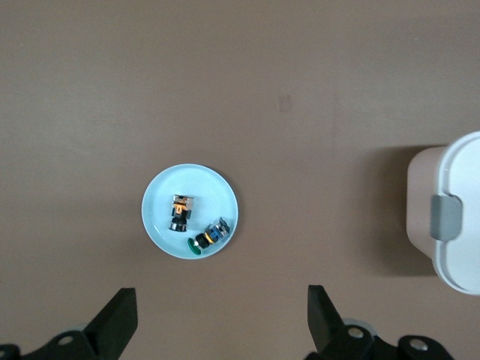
Along the hand's own axes, what displacement gets it to the light blue plate at (197, 181) (centimetres)? Leave out the unit. Count left and up and forward as positive.
=> [7.7, 3.0, 40.2]
